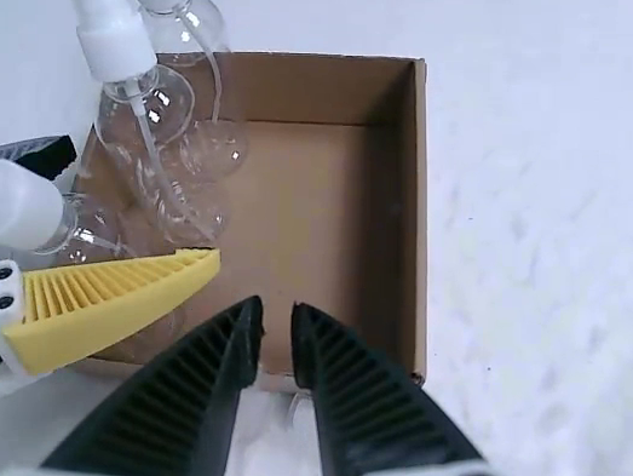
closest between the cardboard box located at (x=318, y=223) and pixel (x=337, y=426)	pixel (x=337, y=426)
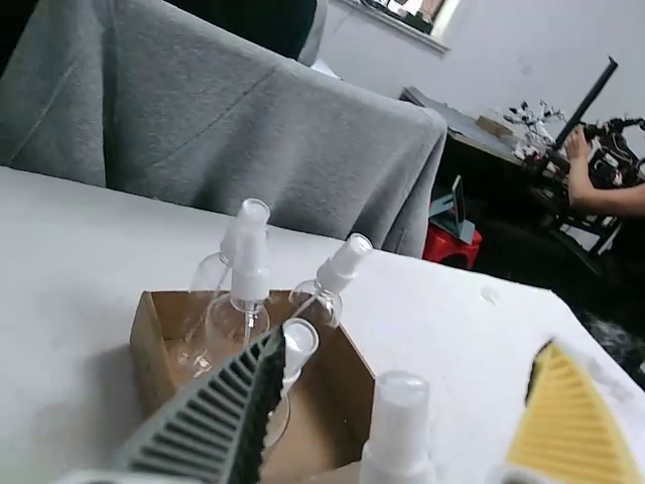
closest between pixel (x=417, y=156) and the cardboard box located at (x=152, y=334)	cardboard box located at (x=152, y=334)
